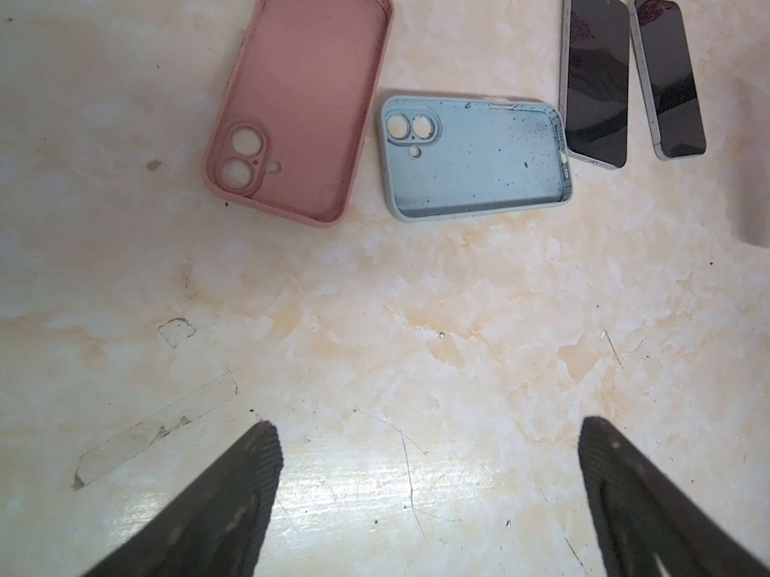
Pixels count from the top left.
1. If the gripper moved sideways into the bare phone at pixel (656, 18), which side of the gripper, left or right, would trail behind the contact, as the camera sees it?
A: right
B: left
B
2. If the image were mistakenly rotated 180 degrees, which side of centre would the bare phone land on, left or right?
A: right
B: left
B
